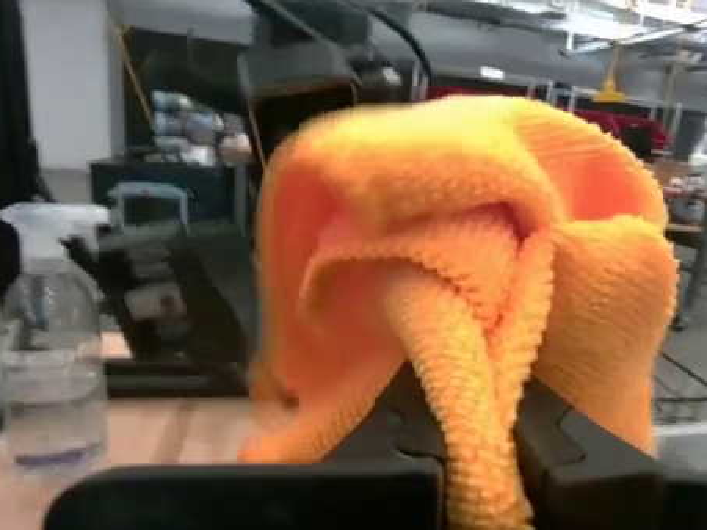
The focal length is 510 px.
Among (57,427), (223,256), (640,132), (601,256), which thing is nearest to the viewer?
(601,256)

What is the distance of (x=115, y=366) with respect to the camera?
68.1 cm

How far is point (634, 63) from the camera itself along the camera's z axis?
436.1cm

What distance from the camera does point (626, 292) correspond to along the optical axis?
0.087m

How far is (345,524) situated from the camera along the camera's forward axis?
0.035m

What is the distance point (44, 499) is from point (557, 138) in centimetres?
54.7

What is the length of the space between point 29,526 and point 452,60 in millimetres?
4725

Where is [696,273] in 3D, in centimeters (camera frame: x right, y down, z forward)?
(237.2, 5.8, 322.2)

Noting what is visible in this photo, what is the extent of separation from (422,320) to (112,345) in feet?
2.424

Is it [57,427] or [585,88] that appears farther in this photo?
[585,88]

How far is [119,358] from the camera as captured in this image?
0.700 meters

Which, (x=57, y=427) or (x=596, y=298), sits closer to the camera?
(x=596, y=298)

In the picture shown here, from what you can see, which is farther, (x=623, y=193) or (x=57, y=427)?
(x=57, y=427)

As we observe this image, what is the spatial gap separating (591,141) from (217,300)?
0.152 metres

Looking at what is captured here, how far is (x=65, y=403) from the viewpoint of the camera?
1.612 ft

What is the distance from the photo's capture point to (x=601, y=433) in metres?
0.062

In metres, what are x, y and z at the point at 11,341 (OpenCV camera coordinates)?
(-0.293, 0.066, 0.475)

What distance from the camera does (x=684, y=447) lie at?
369mm

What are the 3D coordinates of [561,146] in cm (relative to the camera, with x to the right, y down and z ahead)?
(4.3, -2.4, 10.0)

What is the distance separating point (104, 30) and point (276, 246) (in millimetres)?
5090

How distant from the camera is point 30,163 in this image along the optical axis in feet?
1.827

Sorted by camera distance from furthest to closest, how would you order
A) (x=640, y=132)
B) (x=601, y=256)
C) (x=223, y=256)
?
1. (x=640, y=132)
2. (x=223, y=256)
3. (x=601, y=256)
